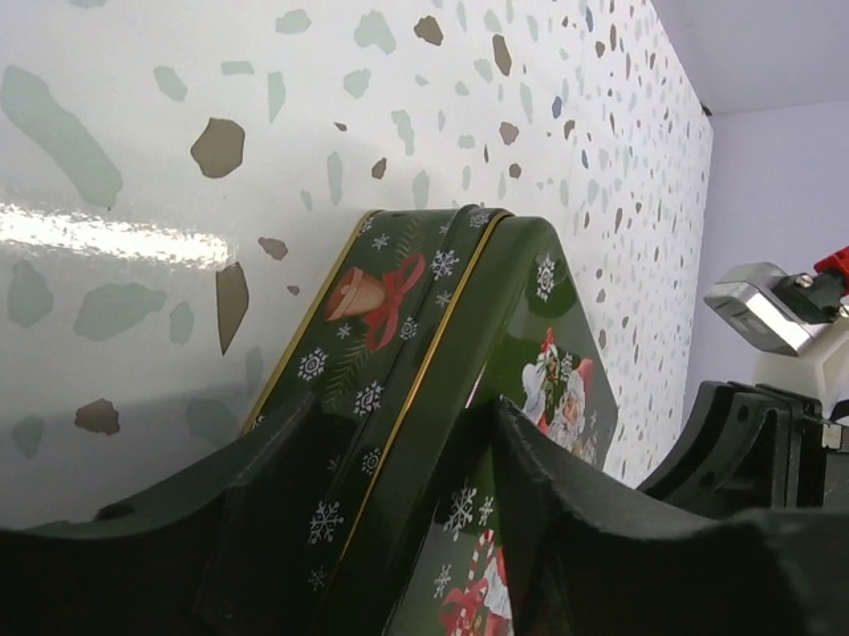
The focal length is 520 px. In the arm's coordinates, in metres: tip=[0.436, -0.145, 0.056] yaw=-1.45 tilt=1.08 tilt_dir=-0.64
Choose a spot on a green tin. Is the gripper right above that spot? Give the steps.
Green tin: pixel (446, 310)
Spot straight below the gripper: (295, 380)
Offset right in the image ≈ 0.004 m
Offset up in the image ≈ 0.028 m
Image right, in the arm's axes = (cos(yaw), sin(yaw)) = (cos(-1.45), sin(-1.45)) = (0.121, -0.993)
Image up, in the arm's axes = (-sin(yaw), cos(yaw)) = (0.993, 0.121)
Move = offset right × image right + offset up × image up = 0.004 × (0.121, -0.993) + 0.028 × (0.993, 0.121) = (0.028, -0.001) m
Goal = tip + move = (0.436, -0.145) + (0.028, -0.001) = (0.464, -0.146) m
Distance to move = √(0.028² + (-0.001)²) = 0.028 m
Lined up (within 0.02 m)? 0.028 ≥ 0.02, so no
